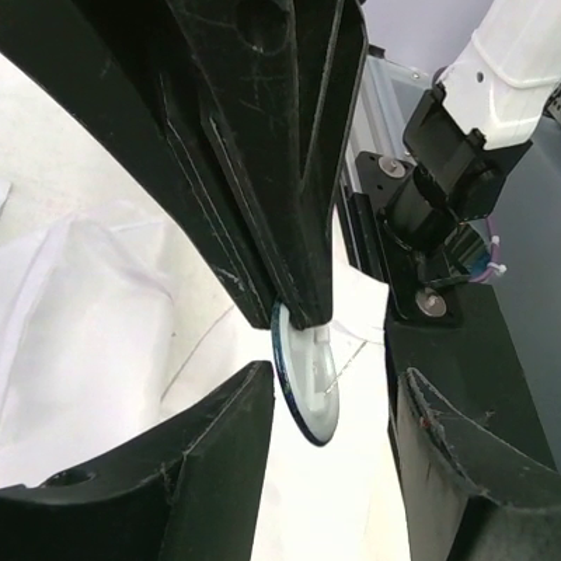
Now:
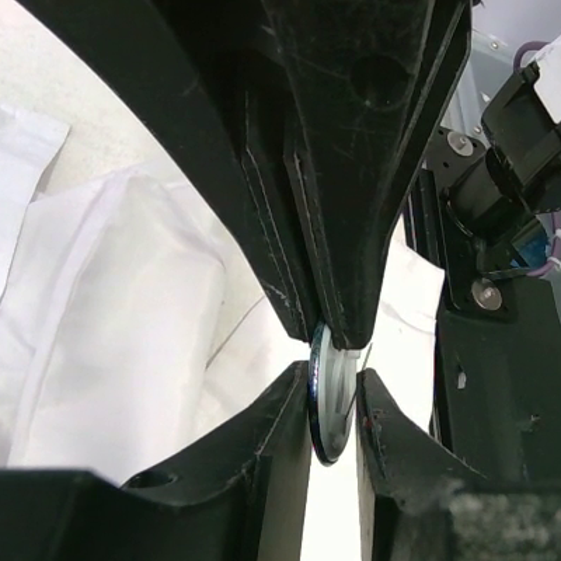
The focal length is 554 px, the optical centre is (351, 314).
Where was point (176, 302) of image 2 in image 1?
[126, 335]
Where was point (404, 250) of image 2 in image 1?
[348, 269]
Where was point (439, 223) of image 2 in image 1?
[379, 242]
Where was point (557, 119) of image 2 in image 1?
[467, 131]
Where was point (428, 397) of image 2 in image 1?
[385, 403]
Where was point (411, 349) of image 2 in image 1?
[362, 360]
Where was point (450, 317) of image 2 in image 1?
[399, 327]
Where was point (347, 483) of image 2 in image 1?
[311, 492]
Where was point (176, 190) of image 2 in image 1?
[119, 232]
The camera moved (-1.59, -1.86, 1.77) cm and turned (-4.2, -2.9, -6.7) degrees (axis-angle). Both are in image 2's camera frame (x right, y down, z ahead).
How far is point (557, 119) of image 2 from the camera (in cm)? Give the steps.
In image 1: (467, 131)
Lens distortion: small
Corrected for the turn = (467, 131) rotated by (4.2, 2.9, 6.7) degrees = (524, 99)
Disparity in x = 524 − 557 = -33 px
Pixels from centre = 524 − 351 = 173 px
Depth = (focal length × move right − pixels from centre × move ahead) / disparity = (554 × (-1.59) − 173 × 1.77) / (-33) = (-880.86 − 306.21) / (-33) = -1187.07 / (-33) = 36.0 cm
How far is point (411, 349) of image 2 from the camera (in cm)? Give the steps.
In image 1: (362, 360)
Lens distortion: small
Corrected for the turn = (362, 360) rotated by (4.2, 2.9, 6.7) degrees = (387, 322)
Disparity in y = 322 − 349 = -27 px
Pixels from centre = 322 − 314 = 8 px
Depth = (focal length × move down − pixels from centre × move ahead) / disparity = (554 × (-1.86) − 8 × 1.77) / (-27) = (-1030.44 − 14.16) / (-27) = -1044.6 / (-27) = 38.7 cm
